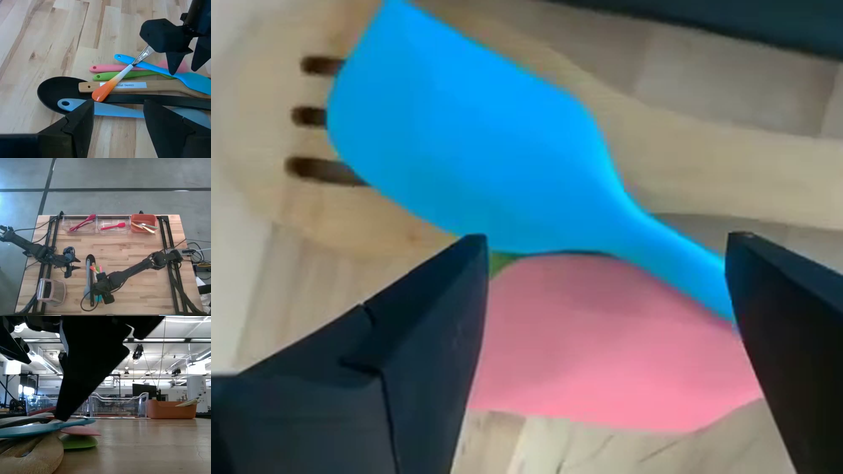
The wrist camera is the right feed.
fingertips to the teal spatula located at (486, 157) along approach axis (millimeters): 7
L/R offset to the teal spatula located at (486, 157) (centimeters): left 2.7
